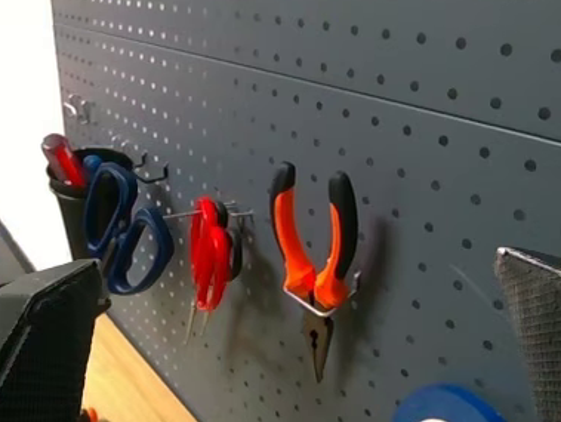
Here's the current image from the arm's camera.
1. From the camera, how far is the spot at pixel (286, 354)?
Maybe 0.443 m.
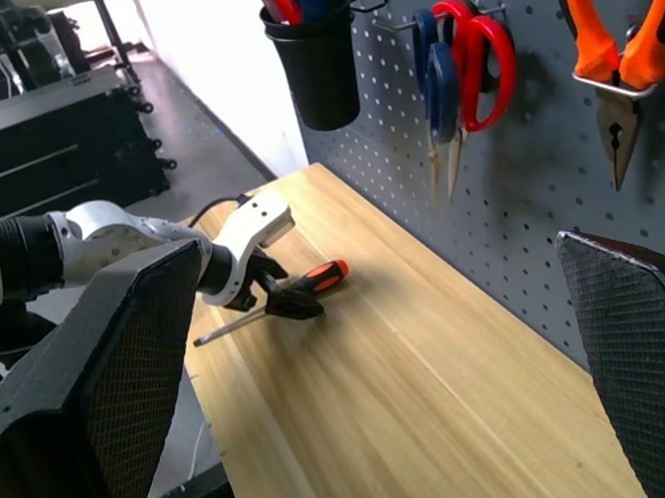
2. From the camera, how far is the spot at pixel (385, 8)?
Maybe 0.439 m.
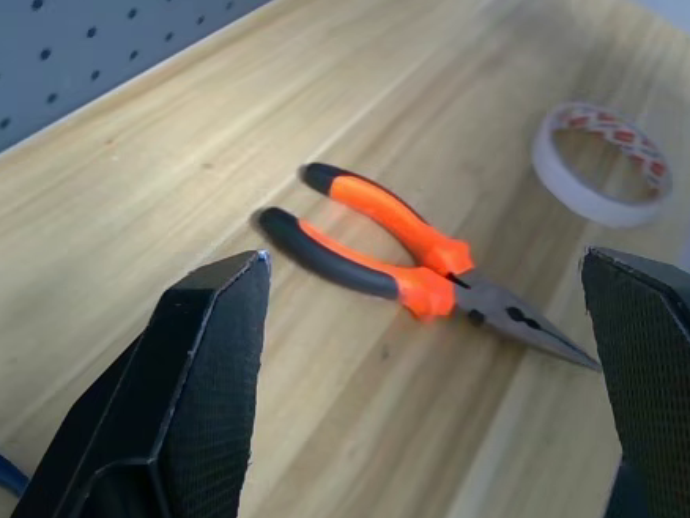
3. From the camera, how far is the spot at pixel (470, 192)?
Maybe 0.340 m.
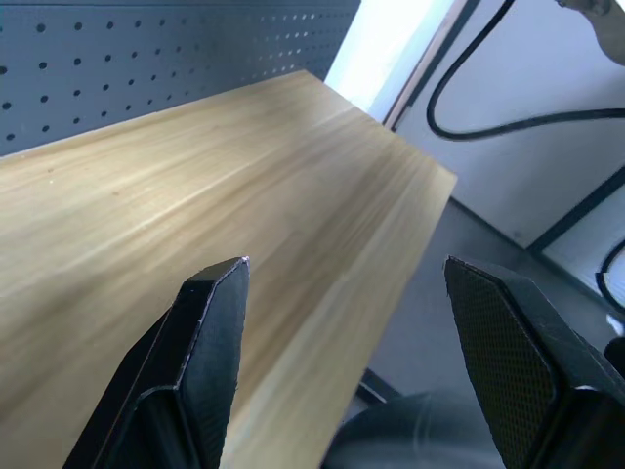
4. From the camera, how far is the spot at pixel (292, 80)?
Maybe 0.585 m.
